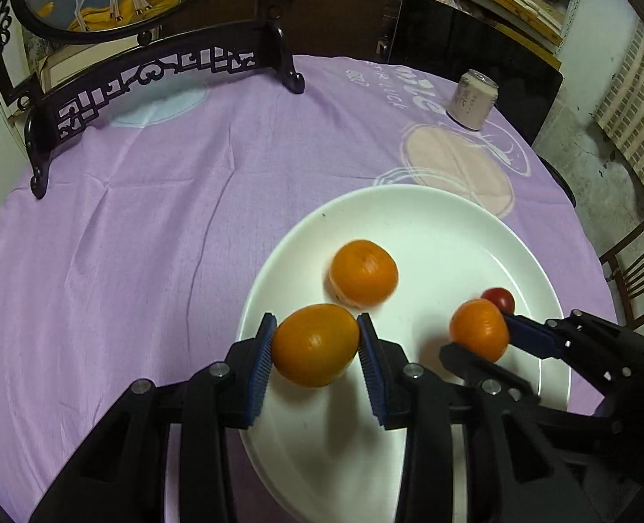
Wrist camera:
> Estimate the real-world distance between the mandarin at pixel column 315, row 345 and the point at column 261, row 92. (Unit: m) Answer in JSON.
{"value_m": 0.336}
> How far does the mandarin at pixel column 315, row 345 lie from the point of view of this shot in m? Answer in JSON.
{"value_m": 0.097}
> The point at column 525, row 114 is less than 0.4 m from camera, true? Answer in JSON.
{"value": false}
> Depth of the point at column 272, row 396 from the viewer in m? Answer in JSON.
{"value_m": 0.125}
> Which is the more distant of the point at column 237, row 408 and the point at column 299, row 104? Answer in JSON.
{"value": "point at column 299, row 104"}
> the point at column 158, row 394 further from lens than the point at column 261, row 92
Answer in JSON.
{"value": false}
